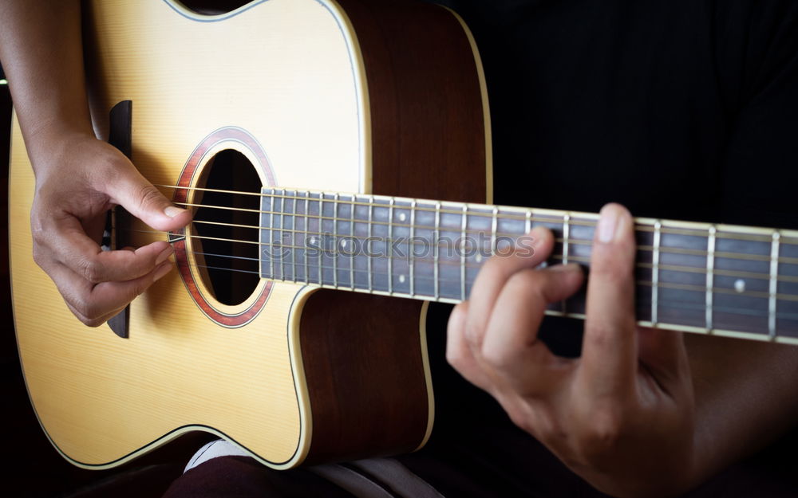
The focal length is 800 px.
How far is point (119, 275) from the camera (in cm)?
49.4
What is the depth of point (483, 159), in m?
0.464
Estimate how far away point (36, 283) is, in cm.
60.8
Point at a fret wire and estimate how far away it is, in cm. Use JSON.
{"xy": [773, 284], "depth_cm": 31.5}
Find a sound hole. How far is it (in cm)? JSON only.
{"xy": [227, 227], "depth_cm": 59.4}
